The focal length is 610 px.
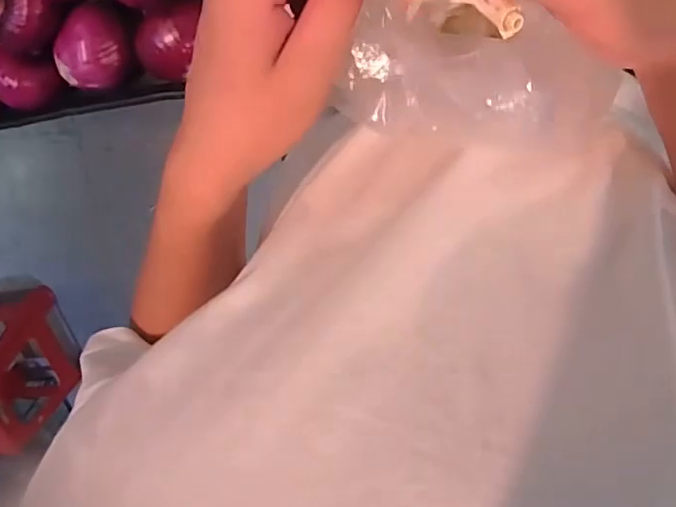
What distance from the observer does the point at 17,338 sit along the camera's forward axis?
1.935m

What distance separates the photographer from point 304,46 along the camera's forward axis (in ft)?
0.772

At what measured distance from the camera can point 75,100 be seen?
21.10 inches

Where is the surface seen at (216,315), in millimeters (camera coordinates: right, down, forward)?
(-59, 30, 288)

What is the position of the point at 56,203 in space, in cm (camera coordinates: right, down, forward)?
(-90.3, -15.5, 177.9)

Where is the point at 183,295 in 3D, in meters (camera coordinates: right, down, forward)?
(-0.090, 0.025, 0.343)

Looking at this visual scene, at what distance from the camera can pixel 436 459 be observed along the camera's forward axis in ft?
0.639

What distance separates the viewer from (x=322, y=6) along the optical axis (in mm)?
234

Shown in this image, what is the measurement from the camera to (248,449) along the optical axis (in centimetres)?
21.2

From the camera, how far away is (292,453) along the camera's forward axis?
0.205m

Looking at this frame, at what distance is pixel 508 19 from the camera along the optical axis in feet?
0.684

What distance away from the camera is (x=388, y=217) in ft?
0.956
